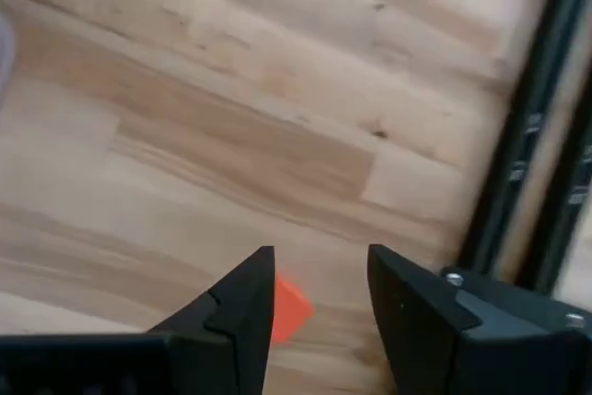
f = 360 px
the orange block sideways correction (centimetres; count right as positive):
-1.0
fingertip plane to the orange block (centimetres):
9.0
